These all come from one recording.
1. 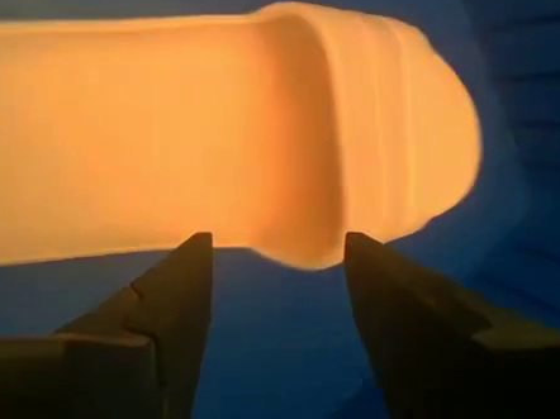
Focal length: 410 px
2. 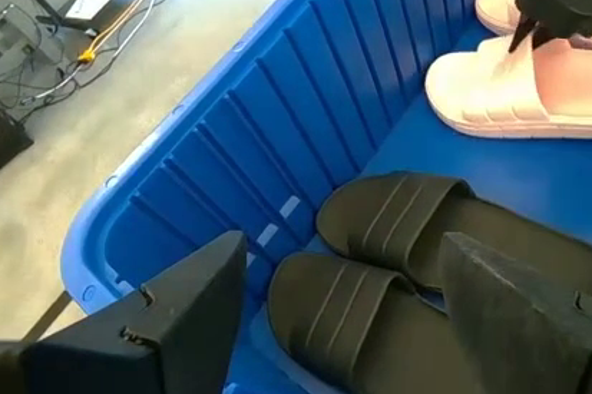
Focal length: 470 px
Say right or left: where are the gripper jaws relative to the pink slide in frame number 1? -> Right.
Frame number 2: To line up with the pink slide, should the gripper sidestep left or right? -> Right.
